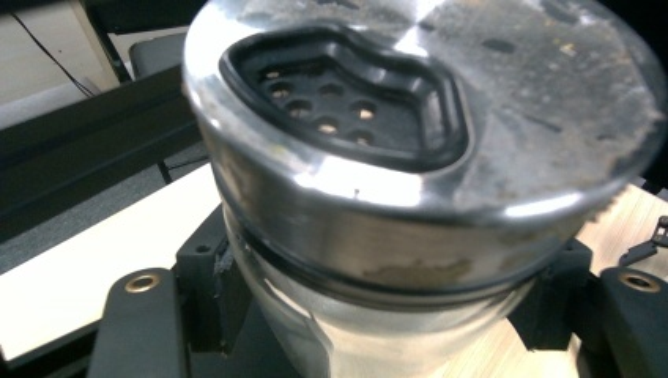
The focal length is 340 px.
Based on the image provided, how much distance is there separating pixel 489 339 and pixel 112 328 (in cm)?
34.4

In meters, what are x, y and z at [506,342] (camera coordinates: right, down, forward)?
(0.163, 0.145, 0.321)

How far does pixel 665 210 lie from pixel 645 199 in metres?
0.026

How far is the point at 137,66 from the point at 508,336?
42.85 inches

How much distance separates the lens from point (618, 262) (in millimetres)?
403

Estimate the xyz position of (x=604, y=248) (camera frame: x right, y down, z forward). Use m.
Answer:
(0.335, 0.073, 0.421)

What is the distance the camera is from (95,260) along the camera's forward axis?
35.5 cm

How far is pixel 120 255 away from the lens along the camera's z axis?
36.0 cm

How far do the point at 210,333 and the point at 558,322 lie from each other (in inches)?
3.10

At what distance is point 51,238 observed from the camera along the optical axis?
1109mm

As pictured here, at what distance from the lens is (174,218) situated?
15.43 inches

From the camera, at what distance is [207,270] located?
7.3 cm

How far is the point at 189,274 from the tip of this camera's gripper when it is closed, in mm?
58

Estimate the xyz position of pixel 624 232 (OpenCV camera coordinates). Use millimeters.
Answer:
(379, 56, 443)

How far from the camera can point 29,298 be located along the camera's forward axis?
329 millimetres

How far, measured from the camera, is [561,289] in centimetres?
7.4

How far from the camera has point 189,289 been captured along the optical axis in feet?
0.245

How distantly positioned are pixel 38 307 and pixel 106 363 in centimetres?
37.8

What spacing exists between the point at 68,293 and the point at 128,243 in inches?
2.69
